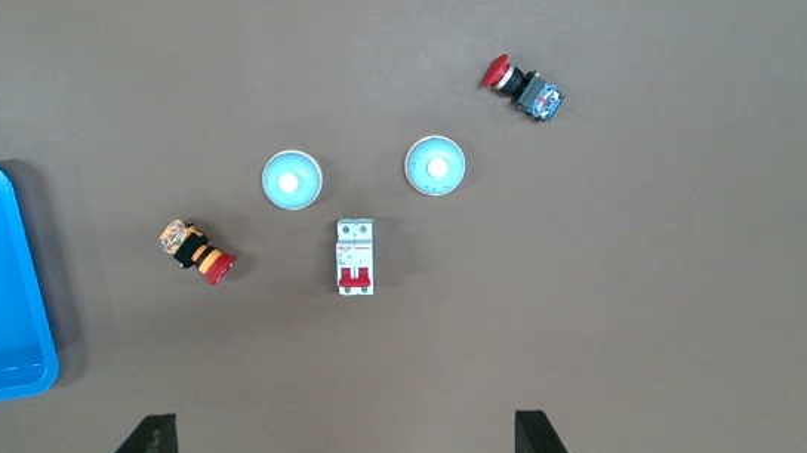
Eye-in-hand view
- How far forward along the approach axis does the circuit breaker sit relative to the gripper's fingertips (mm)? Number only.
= 409
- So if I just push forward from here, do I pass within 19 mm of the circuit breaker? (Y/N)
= N
